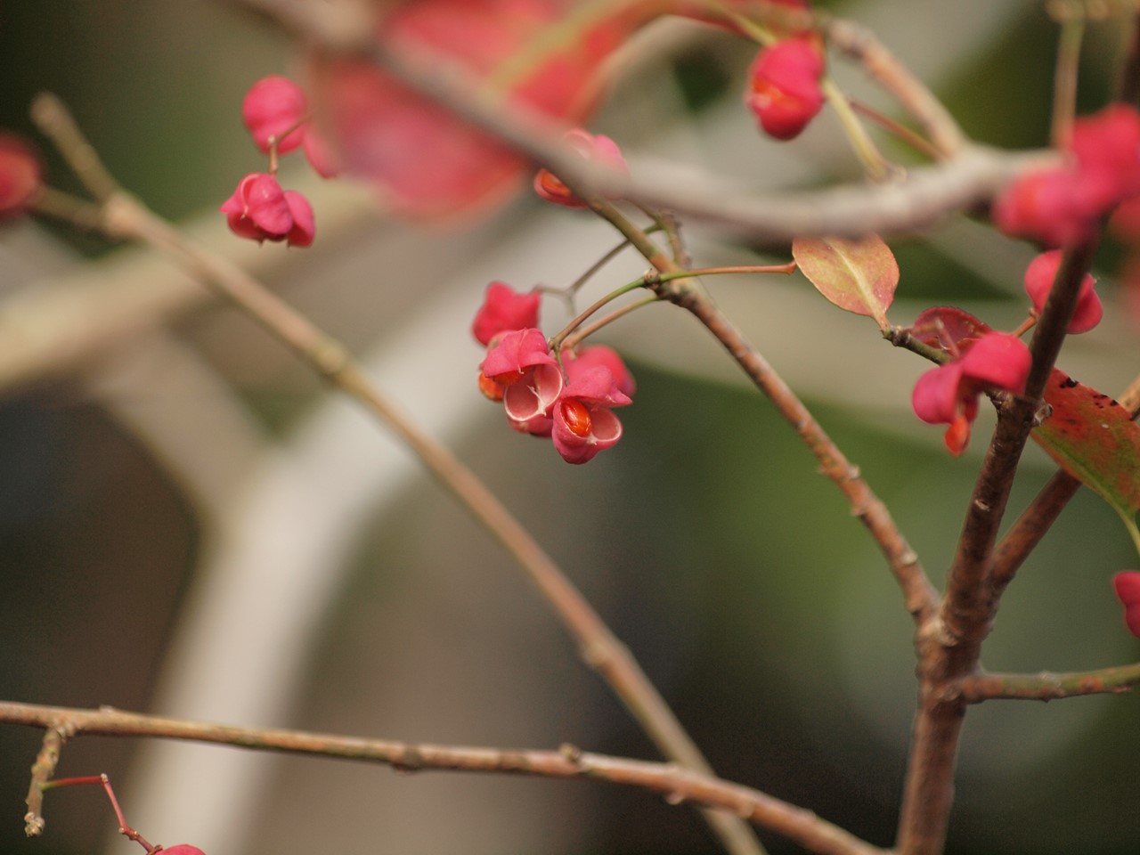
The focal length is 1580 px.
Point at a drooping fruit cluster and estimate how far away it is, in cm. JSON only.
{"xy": [549, 378], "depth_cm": 21.9}
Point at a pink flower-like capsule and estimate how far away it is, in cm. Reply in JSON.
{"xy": [969, 383], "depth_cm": 19.0}
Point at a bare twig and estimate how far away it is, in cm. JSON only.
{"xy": [793, 414], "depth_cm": 22.6}
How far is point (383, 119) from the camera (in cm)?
16.3
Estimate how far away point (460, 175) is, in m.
0.17
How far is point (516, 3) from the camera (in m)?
0.18
